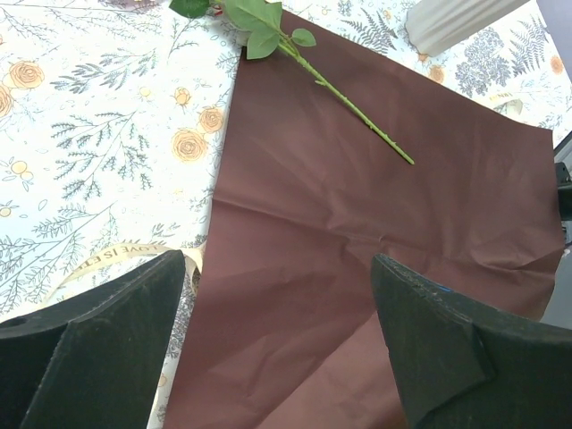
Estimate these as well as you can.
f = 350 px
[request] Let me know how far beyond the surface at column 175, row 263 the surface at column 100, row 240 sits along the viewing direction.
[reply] The gap is 0.200 metres.
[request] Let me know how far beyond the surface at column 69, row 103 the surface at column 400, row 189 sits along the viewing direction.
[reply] The gap is 0.154 metres.
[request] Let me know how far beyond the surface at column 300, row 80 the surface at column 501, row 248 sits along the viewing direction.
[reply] The gap is 0.104 metres.
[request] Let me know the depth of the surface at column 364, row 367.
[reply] The depth is 0.439 metres.
